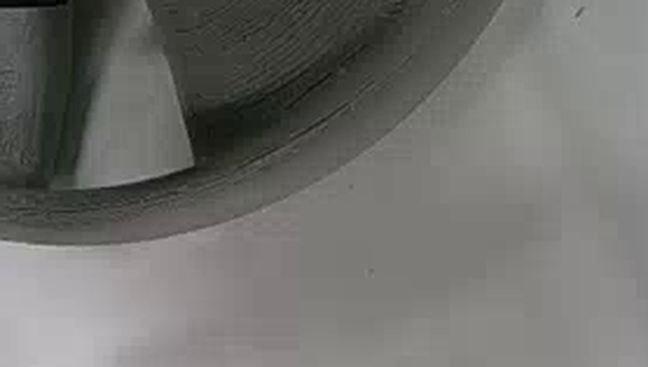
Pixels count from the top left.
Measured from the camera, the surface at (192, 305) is 17 cm away.
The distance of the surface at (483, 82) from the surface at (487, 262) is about 6 cm.
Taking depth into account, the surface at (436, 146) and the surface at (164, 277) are 10 cm apart.
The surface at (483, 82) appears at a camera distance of 17 cm.
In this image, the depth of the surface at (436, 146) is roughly 17 cm.
